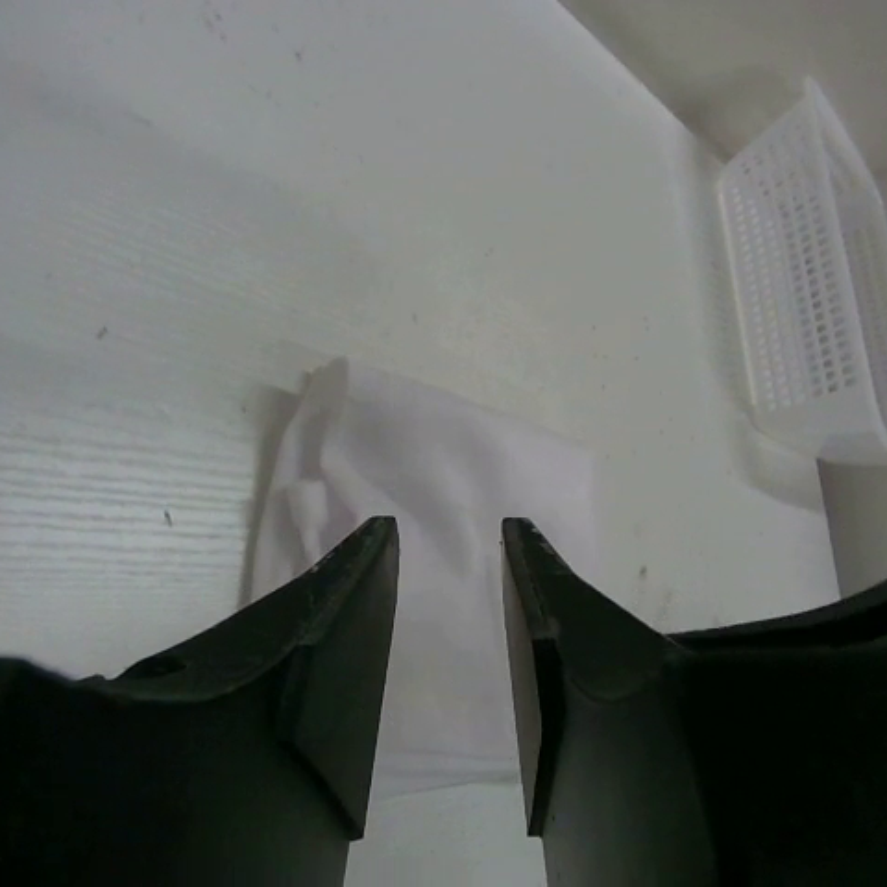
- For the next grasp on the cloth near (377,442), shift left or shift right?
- Left
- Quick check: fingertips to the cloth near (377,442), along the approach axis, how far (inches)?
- 4.4 inches
